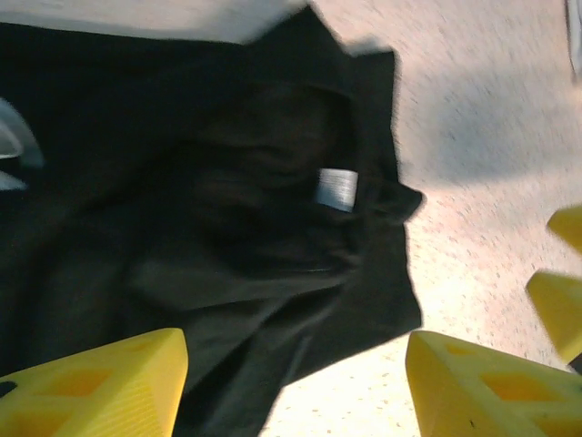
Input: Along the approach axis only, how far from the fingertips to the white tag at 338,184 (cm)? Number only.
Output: 13.8
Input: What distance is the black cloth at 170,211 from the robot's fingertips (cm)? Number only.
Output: 10.3
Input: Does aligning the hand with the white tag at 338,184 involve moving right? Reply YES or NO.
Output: YES
